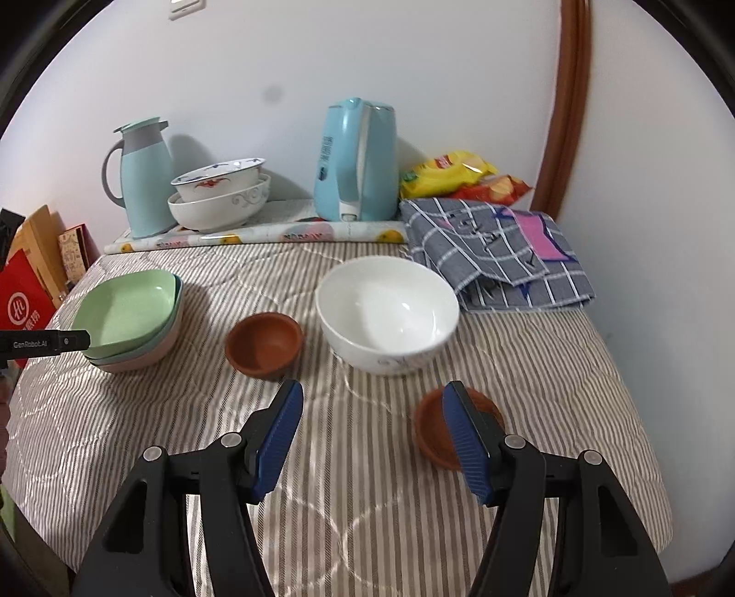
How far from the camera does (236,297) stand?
1.024ft

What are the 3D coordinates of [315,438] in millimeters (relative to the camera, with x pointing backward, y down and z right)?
(-202, 98, -45)

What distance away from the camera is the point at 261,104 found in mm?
405

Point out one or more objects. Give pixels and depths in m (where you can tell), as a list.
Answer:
- smaller brown bowl (433, 425): 0.202 m
- thermos jug (145, 179)
- white bowl (388, 315): 0.279 m
- blue kettle (356, 161): 0.324 m

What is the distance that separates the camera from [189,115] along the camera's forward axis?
15.21 inches

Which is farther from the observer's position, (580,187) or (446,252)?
(580,187)

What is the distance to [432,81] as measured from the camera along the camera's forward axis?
1.305ft

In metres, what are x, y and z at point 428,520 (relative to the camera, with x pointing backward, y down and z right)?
(-0.159, 0.147, 0.039)

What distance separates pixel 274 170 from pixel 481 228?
1.372 feet

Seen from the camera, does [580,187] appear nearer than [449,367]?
No

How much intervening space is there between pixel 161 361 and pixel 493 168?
556 mm

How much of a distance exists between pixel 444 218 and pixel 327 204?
0.611 ft

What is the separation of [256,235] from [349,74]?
35.2cm

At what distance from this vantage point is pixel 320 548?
0.458ft

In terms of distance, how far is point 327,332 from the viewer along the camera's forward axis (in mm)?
214

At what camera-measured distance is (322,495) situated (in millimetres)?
169

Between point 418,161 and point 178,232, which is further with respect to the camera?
point 418,161

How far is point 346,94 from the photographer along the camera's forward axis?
41.4cm
